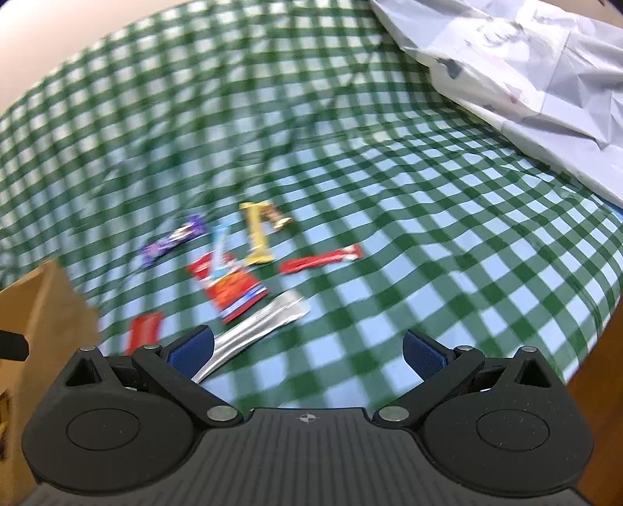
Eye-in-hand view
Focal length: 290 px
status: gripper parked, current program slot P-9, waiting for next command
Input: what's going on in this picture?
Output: a gripper is facing a checked cloth with several colorful wrapped items scattered on it, with a cardboard box at the left and a white sheet-like thing at the top right.
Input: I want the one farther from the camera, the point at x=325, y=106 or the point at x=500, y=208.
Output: Looks like the point at x=325, y=106.
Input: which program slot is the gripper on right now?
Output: it's on program slot P-9.
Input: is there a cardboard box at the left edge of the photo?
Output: yes, there is
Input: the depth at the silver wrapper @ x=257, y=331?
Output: Approximately 29.3 cm.
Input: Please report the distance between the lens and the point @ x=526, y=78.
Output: It's 47.2 cm away.
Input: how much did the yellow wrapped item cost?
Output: i can't tell its price from a photo.
